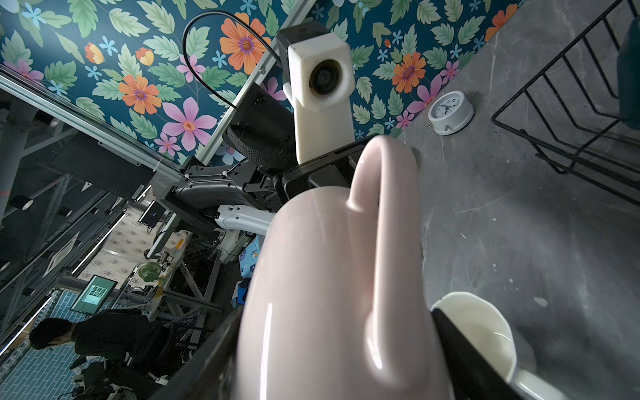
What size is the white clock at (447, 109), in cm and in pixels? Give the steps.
True size: about 9.3 cm
Edges: (440, 96), (460, 129)
Size in pixels = sqrt((460 - 440)^2 + (129 - 96)^2) = 39 px
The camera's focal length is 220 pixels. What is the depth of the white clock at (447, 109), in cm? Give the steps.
Depth = focal length * true size / size in pixels = 220 * 9.3 / 39 = 52.5 cm
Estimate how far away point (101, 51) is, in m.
0.514
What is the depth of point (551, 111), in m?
0.376
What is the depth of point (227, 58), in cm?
55.9
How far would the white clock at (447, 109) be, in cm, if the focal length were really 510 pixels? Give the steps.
Depth = focal length * true size / size in pixels = 510 * 9.3 / 39 = 121.6 cm
